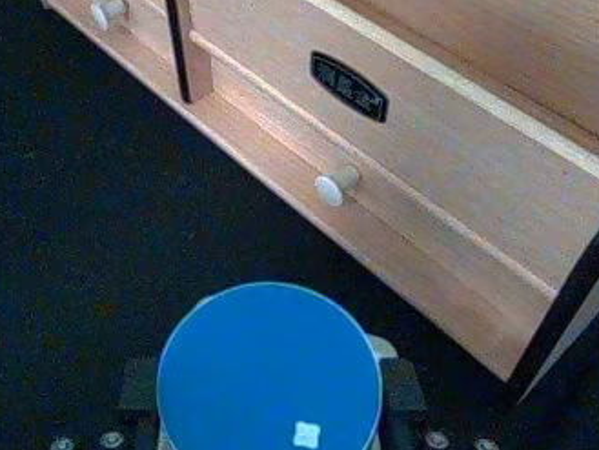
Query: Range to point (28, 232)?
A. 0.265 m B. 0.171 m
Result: A
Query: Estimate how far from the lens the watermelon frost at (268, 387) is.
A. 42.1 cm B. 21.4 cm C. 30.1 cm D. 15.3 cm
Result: D
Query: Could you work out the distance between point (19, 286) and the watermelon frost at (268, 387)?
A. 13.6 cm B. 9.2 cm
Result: A
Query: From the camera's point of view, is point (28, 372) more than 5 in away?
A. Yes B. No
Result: A
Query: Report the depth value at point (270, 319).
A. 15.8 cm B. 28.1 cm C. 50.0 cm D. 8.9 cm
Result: A
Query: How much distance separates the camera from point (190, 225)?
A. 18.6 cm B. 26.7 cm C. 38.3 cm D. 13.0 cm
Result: B
